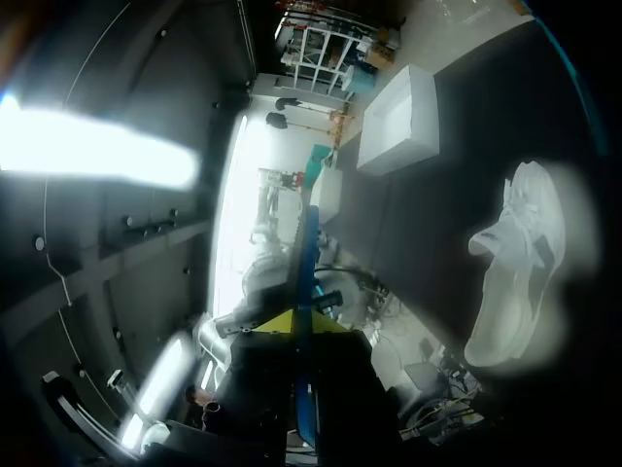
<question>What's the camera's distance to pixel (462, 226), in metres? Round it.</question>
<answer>around 0.3 metres</answer>
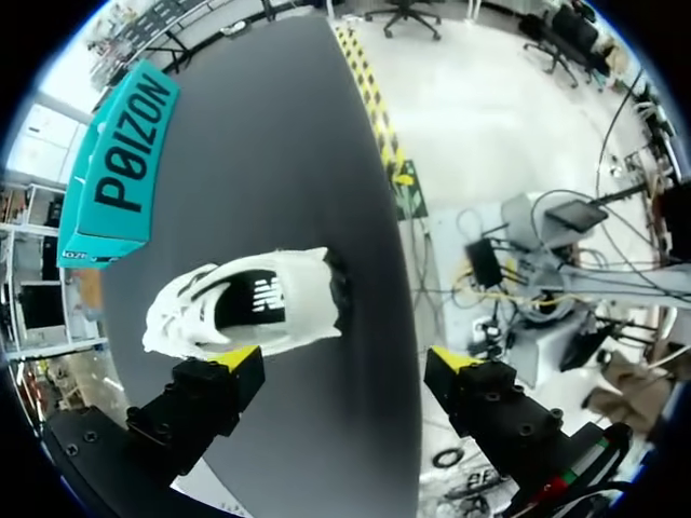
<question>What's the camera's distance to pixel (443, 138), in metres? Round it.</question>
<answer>around 1.0 metres</answer>
